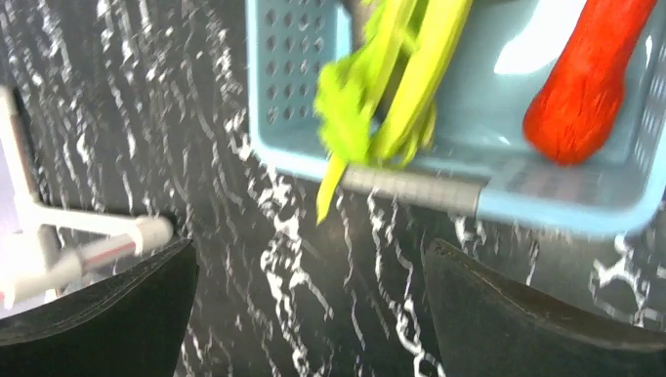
<question>Say whether the basket at [506, 203] is located less than 50 cm from the camera that shot this.
A. Yes
B. No</question>
<answer>A</answer>
<question>I need to know which is nearer the camera, the spot at pixel [13, 300] or the red chilli at [599, 61].
A. the red chilli at [599, 61]
B. the spot at pixel [13, 300]</question>
<answer>A</answer>
<question>Quick one: depth of the spot at pixel [625, 335]?
A. 4 cm
B. 7 cm</question>
<answer>B</answer>
<question>Camera-to-branch at [421, 61] range?
A. 20 cm
B. 30 cm</question>
<answer>A</answer>
